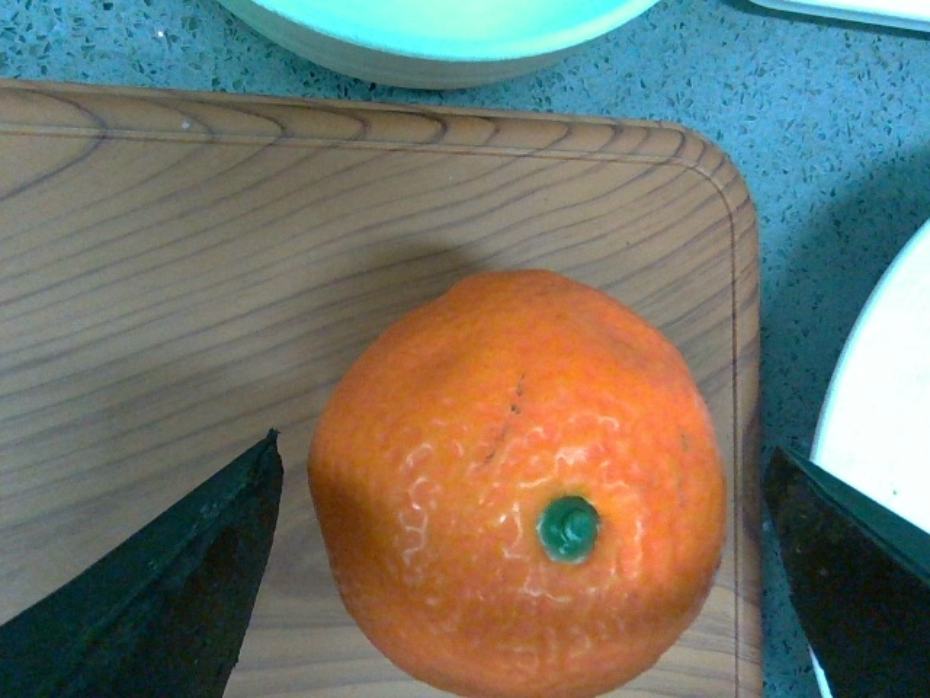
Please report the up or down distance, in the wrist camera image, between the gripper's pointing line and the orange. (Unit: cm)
2.0 cm up relative to the gripper axis.
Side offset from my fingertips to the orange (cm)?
0.5 cm to the left to line up with the orange.
